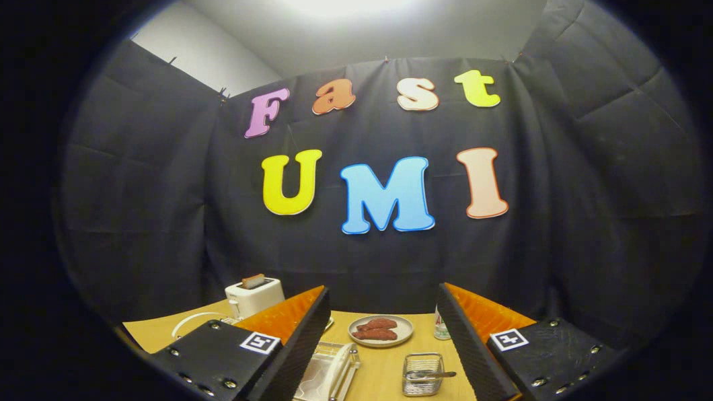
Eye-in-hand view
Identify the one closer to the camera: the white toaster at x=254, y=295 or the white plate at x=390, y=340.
The white plate
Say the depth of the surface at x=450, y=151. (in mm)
780 millimeters
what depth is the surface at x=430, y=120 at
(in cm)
83.0 centimeters
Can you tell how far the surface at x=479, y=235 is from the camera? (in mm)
690 millimeters
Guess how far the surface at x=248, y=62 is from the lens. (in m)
1.649 meters
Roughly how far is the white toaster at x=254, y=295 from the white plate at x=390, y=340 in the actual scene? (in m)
0.431 meters
